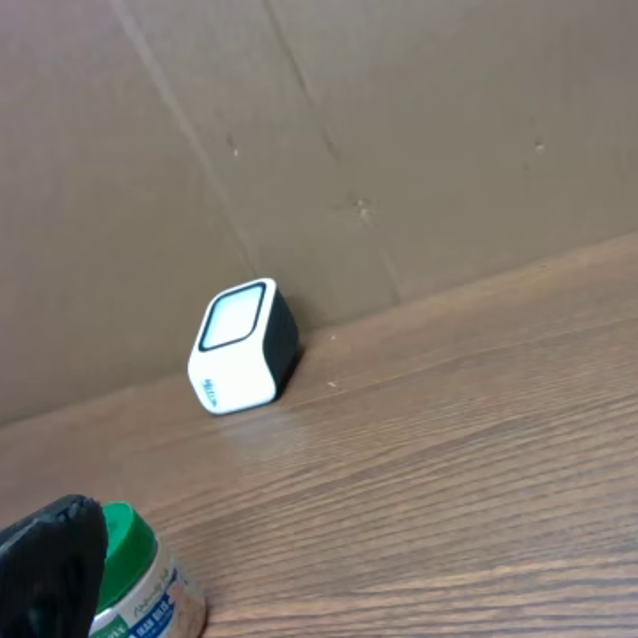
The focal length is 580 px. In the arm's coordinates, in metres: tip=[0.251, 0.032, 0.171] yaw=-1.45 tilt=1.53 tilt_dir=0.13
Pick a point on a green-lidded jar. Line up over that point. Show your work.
Green-lidded jar: pixel (149, 603)
Going straight down, the gripper lands: below the image
Error right in the image ≈ -0.205 m
Error up in the image ≈ 0.137 m
Image right, in the arm's axes = (cos(yaw), sin(yaw)) = (cos(-1.45), sin(-1.45)) = (0.121, -0.993)
Image up, in the arm's axes = (-sin(yaw), cos(yaw)) = (0.993, 0.121)
Move = error right · image right + error up · image up = -0.205 · (0.121, -0.993) + 0.137 · (0.993, 0.121) = (0.111, 0.220) m
Target = tip + move = (0.251, 0.032) + (0.111, 0.220) = (0.362, 0.252) m
Distance to move = √(0.111² + 0.220²) = 0.246 m
Lined up to begin with (within 0.02 m)? 0.246 ≥ 0.02, so no
